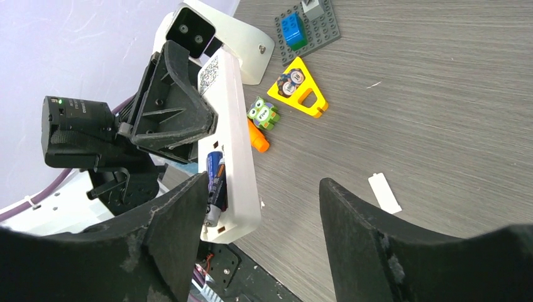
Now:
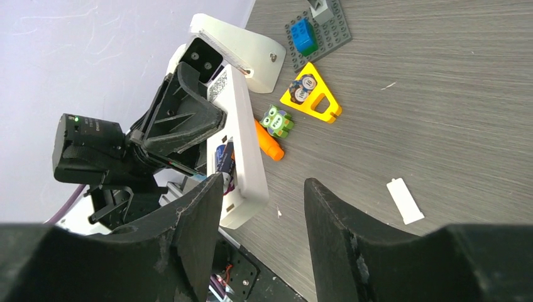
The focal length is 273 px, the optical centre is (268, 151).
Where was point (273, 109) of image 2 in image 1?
[260, 101]
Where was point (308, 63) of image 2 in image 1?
[297, 58]
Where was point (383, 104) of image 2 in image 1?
[368, 102]
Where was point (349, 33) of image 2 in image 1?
[338, 31]
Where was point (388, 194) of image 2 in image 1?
[369, 187]
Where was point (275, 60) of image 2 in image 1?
[264, 52]
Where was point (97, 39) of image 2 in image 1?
[76, 16]
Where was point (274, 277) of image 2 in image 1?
[255, 266]
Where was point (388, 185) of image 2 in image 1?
[370, 179]
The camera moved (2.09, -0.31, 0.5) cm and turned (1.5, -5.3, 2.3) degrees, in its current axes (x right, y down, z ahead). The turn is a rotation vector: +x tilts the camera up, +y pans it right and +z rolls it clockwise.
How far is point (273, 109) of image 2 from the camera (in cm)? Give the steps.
Same point in image 1: (260, 101)
Lens distortion: small
Corrected for the turn = (260, 101) rotated by (-1.5, 5.3, -2.3) degrees = (283, 108)
Shift in x = 283 - 273 = 10 px
Pixels from centre = 283 - 268 = 15 px
Depth = (focal length · move right - pixels from centre · move ahead) / shift = (273 · 2.09 - 15 · 0.5) / 10 = (570.57 - 7.5) / 10 = 563.07 / 10 = 56.3 cm
